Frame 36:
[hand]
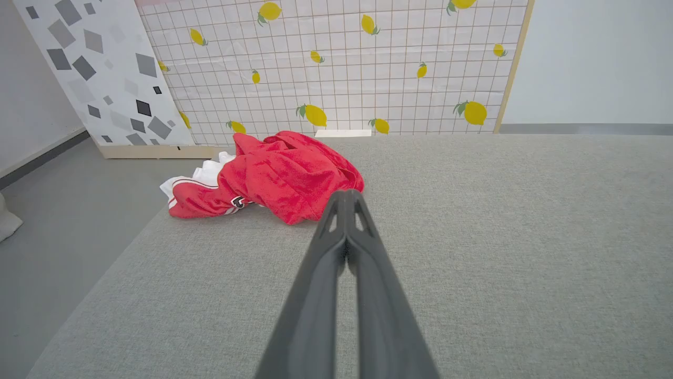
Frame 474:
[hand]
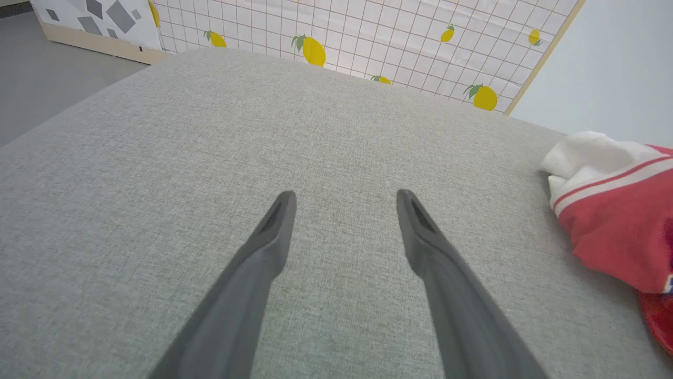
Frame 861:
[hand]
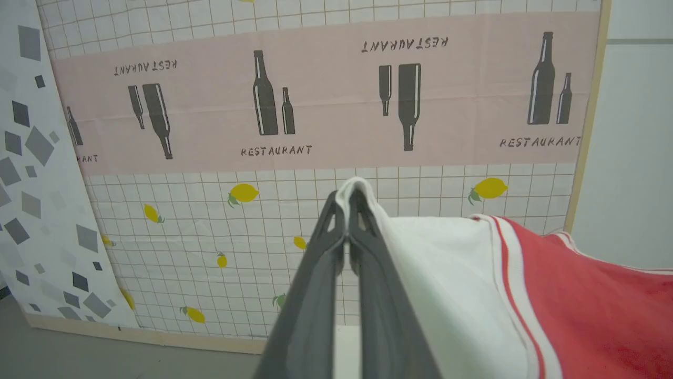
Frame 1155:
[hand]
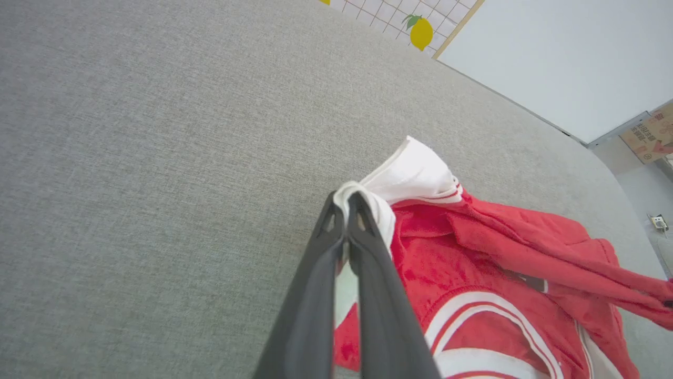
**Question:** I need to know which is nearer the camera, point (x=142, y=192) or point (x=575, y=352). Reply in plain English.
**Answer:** Point (x=142, y=192) sits closer.

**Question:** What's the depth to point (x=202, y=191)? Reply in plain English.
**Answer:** Its depth is about 16.1 cm.

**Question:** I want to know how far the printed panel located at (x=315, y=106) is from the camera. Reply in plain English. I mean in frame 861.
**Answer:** Close to 57.2 cm.

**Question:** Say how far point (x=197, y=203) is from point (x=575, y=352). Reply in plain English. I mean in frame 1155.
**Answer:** Close to 33.8 cm.

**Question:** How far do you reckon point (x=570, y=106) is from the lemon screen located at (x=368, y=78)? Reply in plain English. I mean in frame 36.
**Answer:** I'd say 88.3 cm.

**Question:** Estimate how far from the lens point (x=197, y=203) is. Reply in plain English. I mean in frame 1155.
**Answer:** It's roughly 15.8 cm from the lens.

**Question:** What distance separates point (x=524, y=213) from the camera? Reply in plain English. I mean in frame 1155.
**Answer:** Approximately 26.3 cm.

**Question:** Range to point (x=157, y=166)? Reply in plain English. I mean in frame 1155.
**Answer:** Estimated at 15.7 cm.

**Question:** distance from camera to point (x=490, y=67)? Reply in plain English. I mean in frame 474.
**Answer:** Depth: 77.5 cm.

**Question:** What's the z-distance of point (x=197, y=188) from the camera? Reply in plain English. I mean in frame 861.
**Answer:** 65.8 cm.

